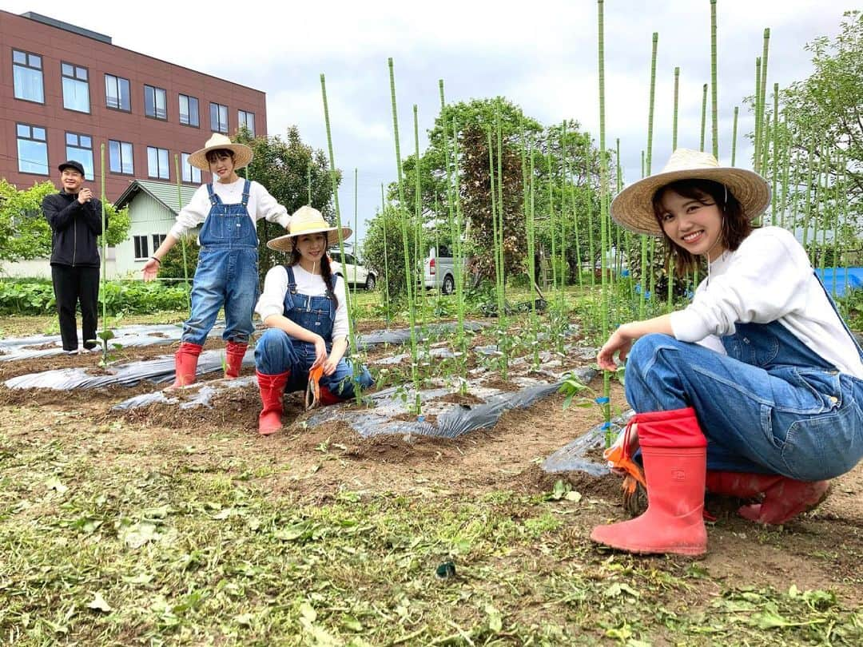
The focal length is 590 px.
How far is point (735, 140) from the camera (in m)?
2.543
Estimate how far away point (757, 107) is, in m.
1.993
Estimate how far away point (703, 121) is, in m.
2.308
